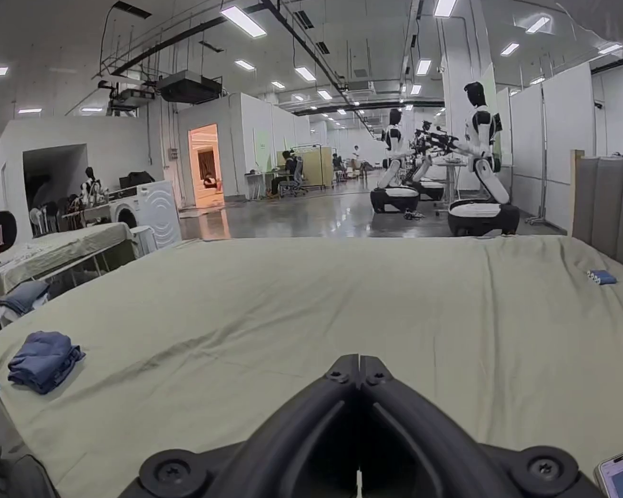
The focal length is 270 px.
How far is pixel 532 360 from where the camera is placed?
30.1 centimetres

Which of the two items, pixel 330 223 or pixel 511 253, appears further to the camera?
pixel 330 223

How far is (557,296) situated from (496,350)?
0.280 meters

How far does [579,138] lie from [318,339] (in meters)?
2.969

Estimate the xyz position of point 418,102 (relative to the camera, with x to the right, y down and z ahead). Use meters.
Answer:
(3.051, -4.412, 6.883)

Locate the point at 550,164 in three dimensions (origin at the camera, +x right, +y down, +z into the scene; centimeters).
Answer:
(271.6, -100.1, 218.8)

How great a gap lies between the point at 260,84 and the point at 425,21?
5500 mm

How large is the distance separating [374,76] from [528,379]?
9421 mm

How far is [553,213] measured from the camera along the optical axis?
7.344 ft

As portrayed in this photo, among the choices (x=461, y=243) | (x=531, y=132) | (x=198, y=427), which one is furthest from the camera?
(x=531, y=132)

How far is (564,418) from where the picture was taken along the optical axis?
0.613 ft

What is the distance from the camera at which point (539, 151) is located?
237.7cm

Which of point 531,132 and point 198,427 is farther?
point 531,132

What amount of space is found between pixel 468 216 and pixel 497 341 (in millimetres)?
2169

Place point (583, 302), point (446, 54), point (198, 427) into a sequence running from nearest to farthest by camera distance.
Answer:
point (198, 427) < point (583, 302) < point (446, 54)

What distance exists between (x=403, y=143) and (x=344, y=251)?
3.296 m

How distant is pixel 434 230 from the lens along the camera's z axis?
9.176 ft

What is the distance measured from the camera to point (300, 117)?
7.978 metres

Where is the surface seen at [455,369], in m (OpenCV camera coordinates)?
(0.205, 0.181, 0.335)

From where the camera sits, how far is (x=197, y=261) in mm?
1005

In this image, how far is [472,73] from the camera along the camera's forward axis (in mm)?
4404

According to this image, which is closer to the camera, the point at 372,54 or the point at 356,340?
the point at 356,340

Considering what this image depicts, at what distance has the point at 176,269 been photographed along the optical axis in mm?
933
